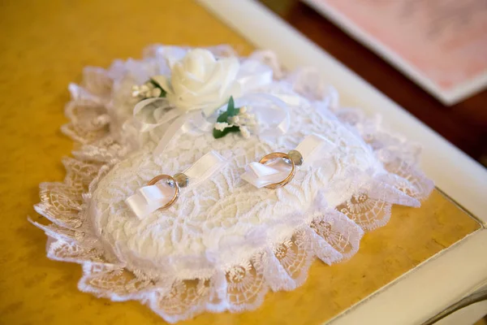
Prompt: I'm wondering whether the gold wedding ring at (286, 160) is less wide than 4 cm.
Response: yes

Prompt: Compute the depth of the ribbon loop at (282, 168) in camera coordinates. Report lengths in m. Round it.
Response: 0.38 m

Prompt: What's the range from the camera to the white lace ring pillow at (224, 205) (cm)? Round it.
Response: 37 cm

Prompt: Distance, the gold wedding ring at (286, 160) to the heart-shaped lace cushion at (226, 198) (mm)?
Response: 41 mm

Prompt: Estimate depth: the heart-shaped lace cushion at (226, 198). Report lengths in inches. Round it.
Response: 15 in

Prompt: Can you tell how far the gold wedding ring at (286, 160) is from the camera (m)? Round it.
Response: 0.38 m

